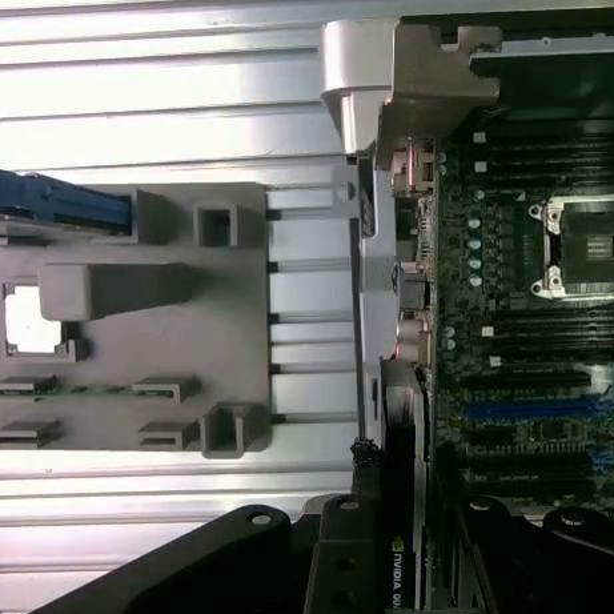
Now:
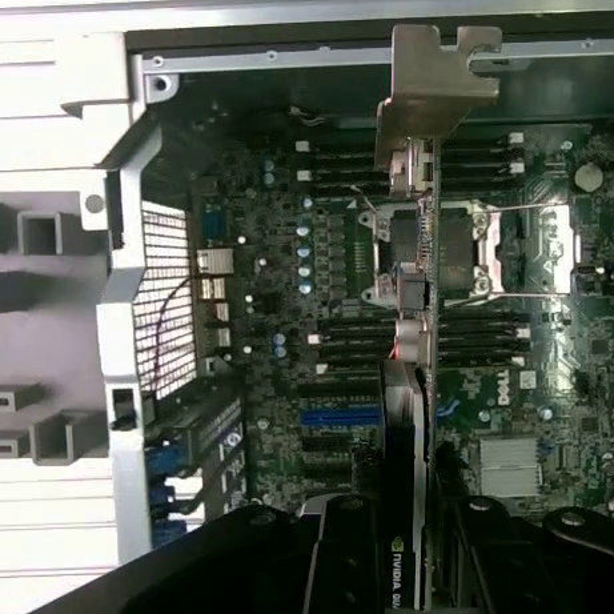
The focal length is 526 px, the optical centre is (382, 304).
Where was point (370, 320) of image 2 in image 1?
[538, 312]
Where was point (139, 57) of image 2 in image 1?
hidden
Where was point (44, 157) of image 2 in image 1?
[204, 150]
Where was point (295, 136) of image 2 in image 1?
[467, 128]
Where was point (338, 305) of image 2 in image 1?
[505, 298]
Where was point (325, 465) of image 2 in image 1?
[487, 458]
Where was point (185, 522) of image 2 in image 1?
hidden
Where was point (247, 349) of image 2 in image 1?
hidden
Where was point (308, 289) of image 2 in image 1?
[479, 282]
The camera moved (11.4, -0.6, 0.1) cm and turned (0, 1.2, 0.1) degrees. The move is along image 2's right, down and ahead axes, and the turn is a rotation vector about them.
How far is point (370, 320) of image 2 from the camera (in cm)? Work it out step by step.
Match in image 1: (538, 312)
Lens distortion: small
With the camera's turn undone = (538, 312) rotated by (0, -1.2, -0.1) degrees = (526, 312)
Parallax in x = 526 - 370 = 156 px
Pixels from centre = 526 - 382 = 144 px
Depth = (focal length * move right - pixels from centre * move ahead) / parallax = (526 * 11.4 - 144 * 0.1) / 156 = (5996.4 - 14.4) / 156 = 5982 / 156 = 38.3 cm
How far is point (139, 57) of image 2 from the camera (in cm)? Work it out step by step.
Match in image 1: hidden, so can't triangulate
Depth by eye: about 22.8 cm
